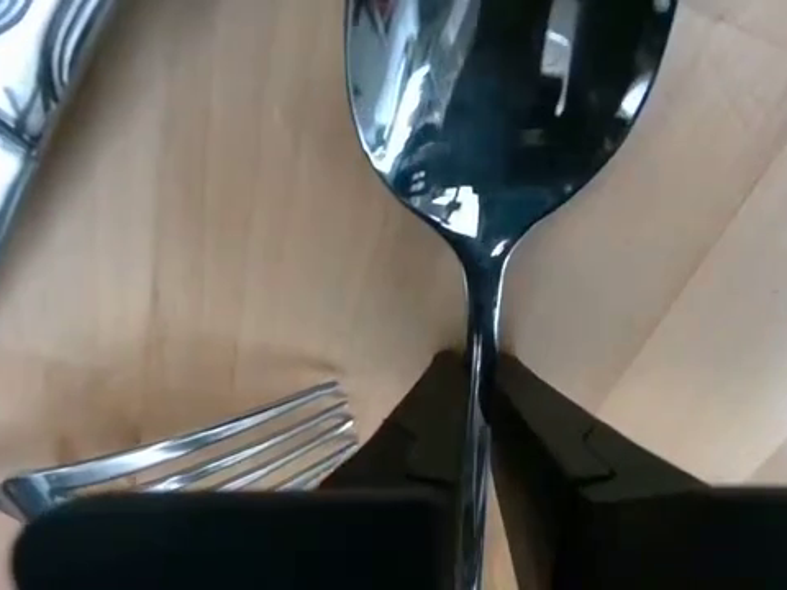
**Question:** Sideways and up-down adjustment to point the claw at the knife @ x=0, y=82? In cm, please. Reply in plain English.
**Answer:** It needs 7.2 centimeters left and 5.8 centimeters up.

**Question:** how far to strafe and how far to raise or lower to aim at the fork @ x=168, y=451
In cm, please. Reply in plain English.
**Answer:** Shift it 6.6 centimeters left and 1.6 centimeters down.

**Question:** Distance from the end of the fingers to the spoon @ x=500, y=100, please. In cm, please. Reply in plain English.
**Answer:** The fingertips are 5.7 centimeters from the spoon @ x=500, y=100.

